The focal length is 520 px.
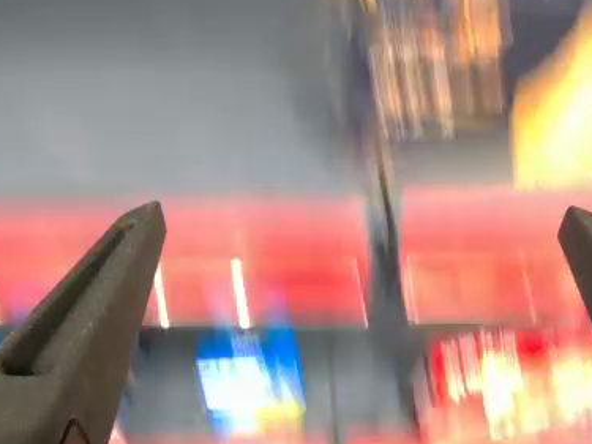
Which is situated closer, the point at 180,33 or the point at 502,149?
the point at 502,149

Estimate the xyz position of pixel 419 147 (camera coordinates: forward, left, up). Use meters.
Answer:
(0.239, -0.058, 0.035)

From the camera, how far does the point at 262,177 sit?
22.9 centimetres

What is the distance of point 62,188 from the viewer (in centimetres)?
23.0

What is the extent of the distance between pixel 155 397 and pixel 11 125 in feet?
1.285

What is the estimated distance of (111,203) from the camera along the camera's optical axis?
228mm

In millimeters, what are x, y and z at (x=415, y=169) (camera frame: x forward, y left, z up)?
(236, -56, 24)

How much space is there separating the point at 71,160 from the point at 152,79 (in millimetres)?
63

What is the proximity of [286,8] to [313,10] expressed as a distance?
1.6cm

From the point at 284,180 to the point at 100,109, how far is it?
0.338 feet

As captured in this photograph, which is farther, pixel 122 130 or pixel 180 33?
pixel 180 33

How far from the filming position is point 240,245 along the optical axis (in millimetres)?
241

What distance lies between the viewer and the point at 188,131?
249 millimetres

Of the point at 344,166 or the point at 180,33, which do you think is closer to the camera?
the point at 344,166

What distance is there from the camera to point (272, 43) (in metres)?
0.293

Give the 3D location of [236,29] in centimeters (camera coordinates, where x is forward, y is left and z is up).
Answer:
(30.3, 3.4, 11.1)

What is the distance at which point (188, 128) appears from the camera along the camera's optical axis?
250 mm

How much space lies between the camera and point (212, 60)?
28.3 centimetres

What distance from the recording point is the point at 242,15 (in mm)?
311

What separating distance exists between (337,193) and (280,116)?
0.174 feet

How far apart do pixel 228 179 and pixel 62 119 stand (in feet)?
0.303
